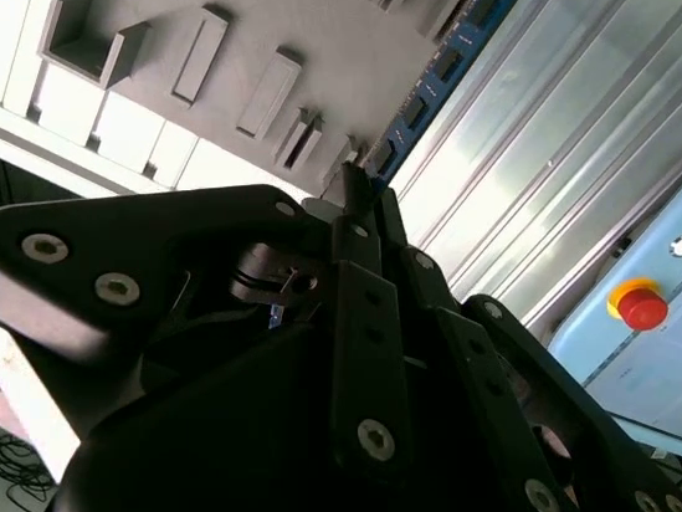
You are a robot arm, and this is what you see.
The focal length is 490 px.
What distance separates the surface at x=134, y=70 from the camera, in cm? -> 28.8 cm
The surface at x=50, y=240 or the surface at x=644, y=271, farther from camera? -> the surface at x=644, y=271
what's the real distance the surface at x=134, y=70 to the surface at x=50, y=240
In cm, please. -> 25.5 cm
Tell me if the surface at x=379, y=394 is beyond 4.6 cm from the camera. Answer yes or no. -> yes
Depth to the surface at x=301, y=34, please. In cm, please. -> 28.2 cm
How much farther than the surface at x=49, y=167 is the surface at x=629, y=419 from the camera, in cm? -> 11.1 cm
